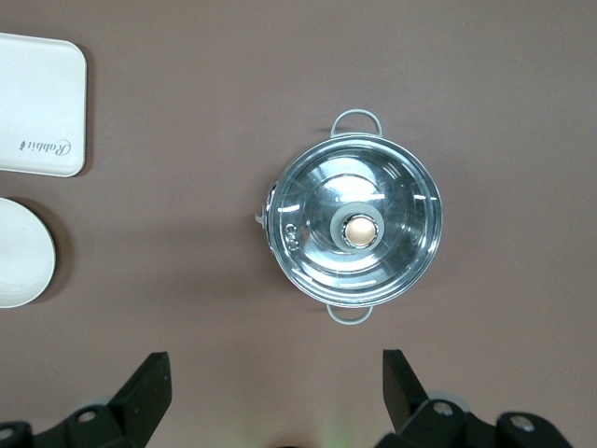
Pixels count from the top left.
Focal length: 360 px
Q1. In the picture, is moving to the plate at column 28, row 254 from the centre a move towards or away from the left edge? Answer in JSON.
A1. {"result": "towards"}

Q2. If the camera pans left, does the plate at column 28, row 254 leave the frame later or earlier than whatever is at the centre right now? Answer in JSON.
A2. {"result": "later"}

